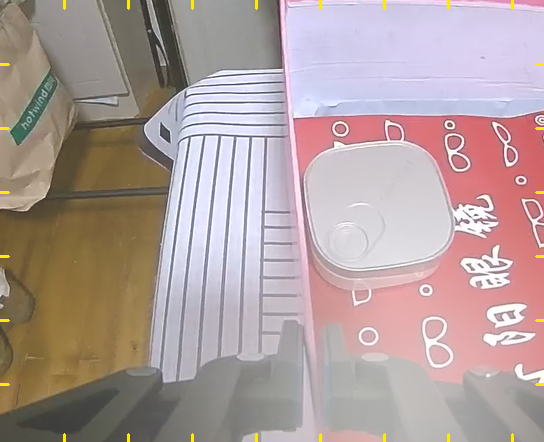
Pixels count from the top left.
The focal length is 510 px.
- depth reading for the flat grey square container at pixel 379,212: 0.249 m
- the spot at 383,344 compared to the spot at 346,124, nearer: the spot at 383,344
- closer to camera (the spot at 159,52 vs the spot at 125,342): the spot at 125,342
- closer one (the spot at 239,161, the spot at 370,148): the spot at 370,148
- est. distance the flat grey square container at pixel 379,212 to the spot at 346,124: 0.077 m
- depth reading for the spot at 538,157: 0.284 m
